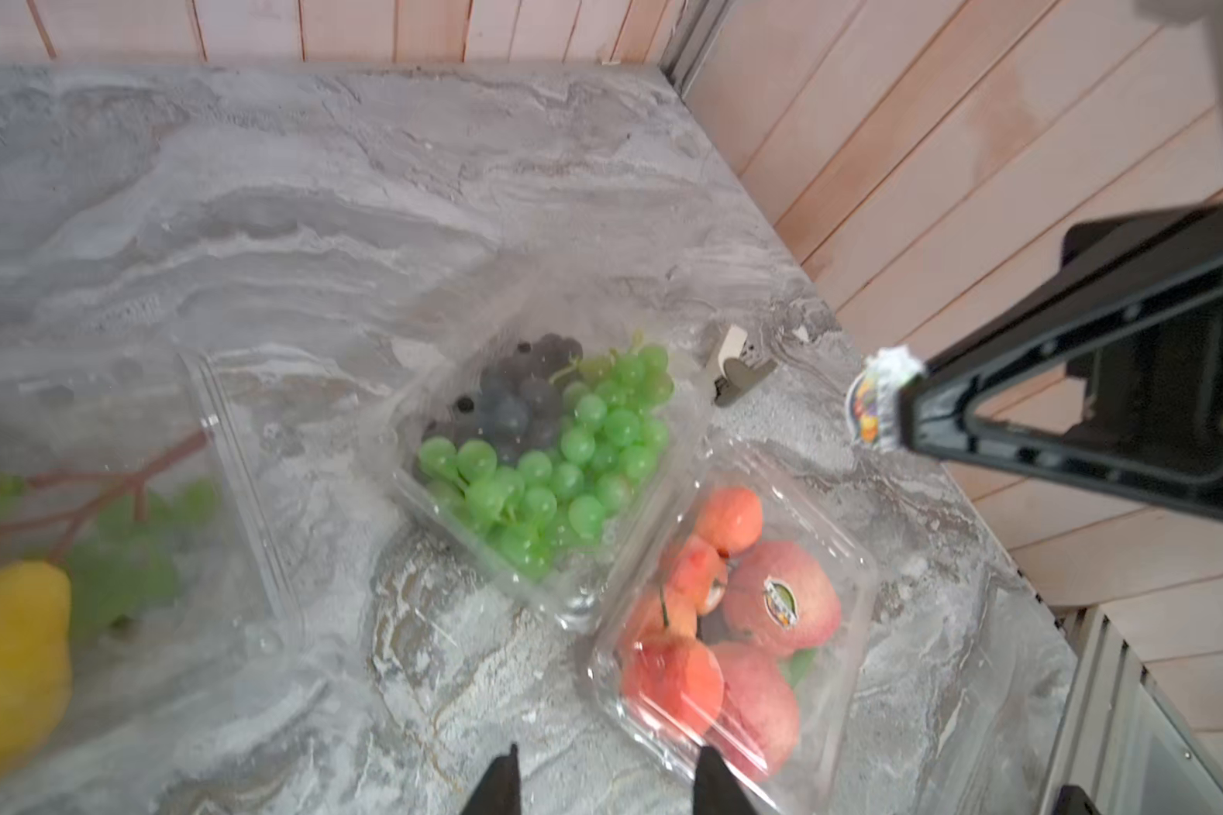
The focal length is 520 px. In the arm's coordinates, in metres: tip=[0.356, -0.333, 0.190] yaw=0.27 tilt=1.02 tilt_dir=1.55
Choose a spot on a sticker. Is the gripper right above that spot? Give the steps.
Sticker: pixel (782, 608)
Going straight down, the gripper lands at: (444, 774)
Gap right in the image ≈ 0.143 m
Gap up in the image ≈ 0.067 m
Image right, in the arm's axes = (cos(yaw), sin(yaw)) = (cos(0.27), sin(0.27)) = (0.964, 0.267)
Image up, in the arm's axes = (-sin(yaw), cos(yaw)) = (-0.267, 0.964)
Move = gap right * image right + gap up * image up = 0.143 * (0.964, 0.267) + 0.067 * (-0.267, 0.964) = (0.120, 0.103) m
Target = tip + move = (0.356, -0.333) + (0.120, 0.103) = (0.476, -0.230) m
Length of the move = sqrt(0.120^2 + 0.103^2) = 0.158 m
Lined up (within 0.02 m)? 0.158 >= 0.02, so no
